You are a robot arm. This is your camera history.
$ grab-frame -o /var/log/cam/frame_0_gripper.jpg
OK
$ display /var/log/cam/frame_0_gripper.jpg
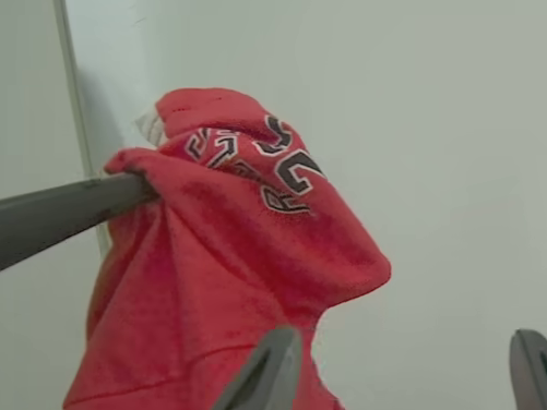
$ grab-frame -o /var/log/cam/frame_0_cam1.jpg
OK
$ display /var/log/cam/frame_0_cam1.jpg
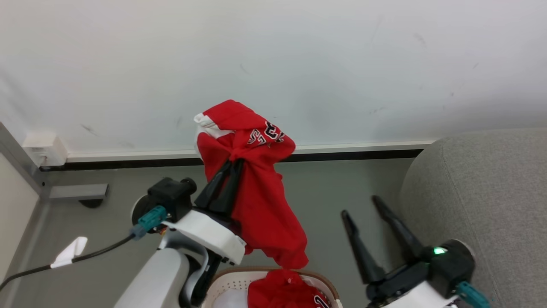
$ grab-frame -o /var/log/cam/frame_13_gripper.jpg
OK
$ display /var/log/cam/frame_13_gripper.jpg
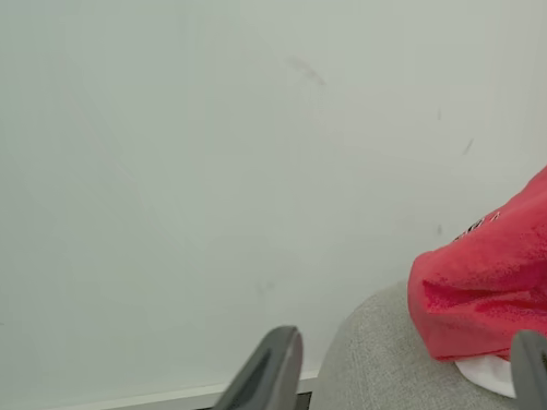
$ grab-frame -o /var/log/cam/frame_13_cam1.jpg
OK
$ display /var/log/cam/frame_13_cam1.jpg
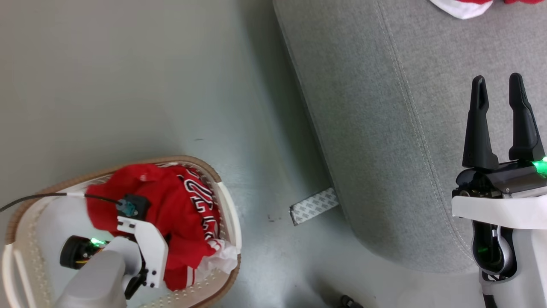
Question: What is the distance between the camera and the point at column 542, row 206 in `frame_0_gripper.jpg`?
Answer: 0.578 meters.

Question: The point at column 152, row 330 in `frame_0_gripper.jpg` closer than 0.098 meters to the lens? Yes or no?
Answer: No.

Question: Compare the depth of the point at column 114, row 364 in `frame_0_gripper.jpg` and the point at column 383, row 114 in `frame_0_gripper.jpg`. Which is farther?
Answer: The point at column 383, row 114 in `frame_0_gripper.jpg`.

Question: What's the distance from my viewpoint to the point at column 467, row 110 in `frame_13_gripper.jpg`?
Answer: 0.540 meters.

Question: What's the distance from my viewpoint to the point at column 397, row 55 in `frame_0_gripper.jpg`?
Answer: 0.689 meters.

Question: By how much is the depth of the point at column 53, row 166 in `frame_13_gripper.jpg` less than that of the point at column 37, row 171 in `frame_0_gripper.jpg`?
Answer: 0.276 meters.

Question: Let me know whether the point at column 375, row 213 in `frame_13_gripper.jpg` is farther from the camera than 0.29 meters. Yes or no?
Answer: Yes.

